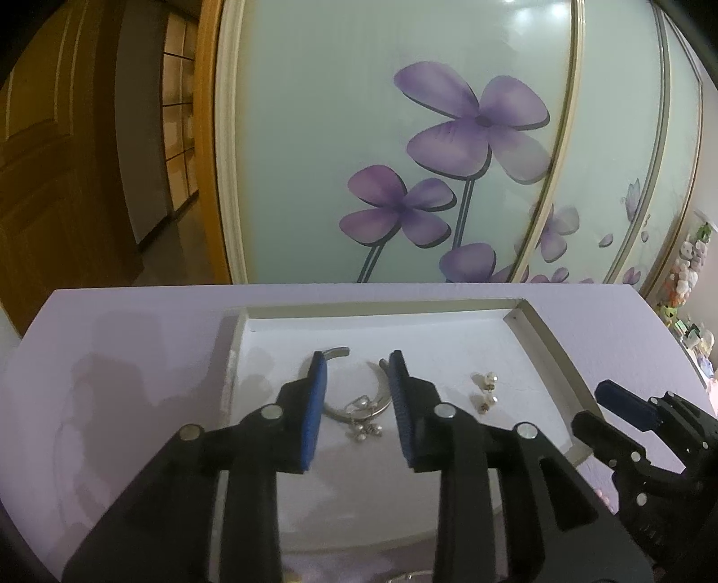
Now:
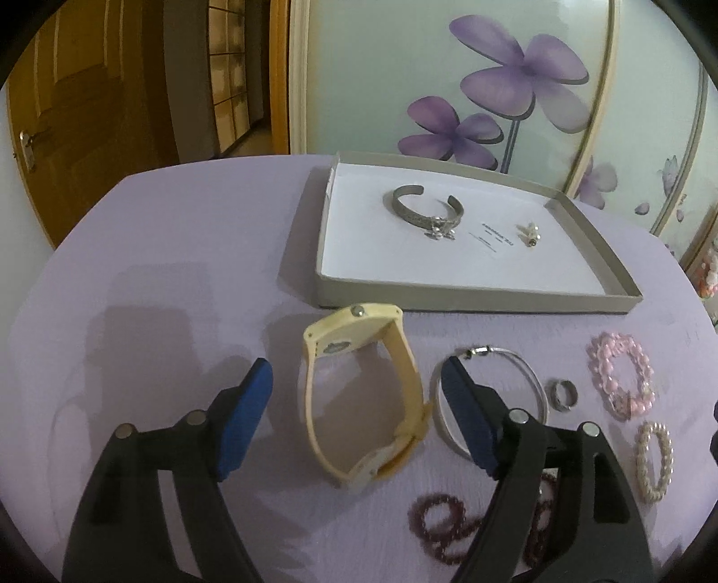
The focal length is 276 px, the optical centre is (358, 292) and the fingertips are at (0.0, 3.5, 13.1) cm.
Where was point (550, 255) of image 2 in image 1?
[506, 405]
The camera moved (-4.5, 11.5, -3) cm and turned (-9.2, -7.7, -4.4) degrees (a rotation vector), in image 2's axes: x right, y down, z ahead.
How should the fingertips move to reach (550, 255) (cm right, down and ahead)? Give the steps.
In image 1: (506, 405)
Lens distortion: too large to triangulate
Estimated depth ≈ 22.0 cm
Right of the camera ≈ 18.7 cm
Down from the camera ≈ -3.6 cm
From the fingertips = (right, down, depth) - fingertips = (18.7, -3.6, 22.0) - (0.0, 3.5, 13.1) = (18.7, -7.1, 8.9) cm
Between the fingers? no
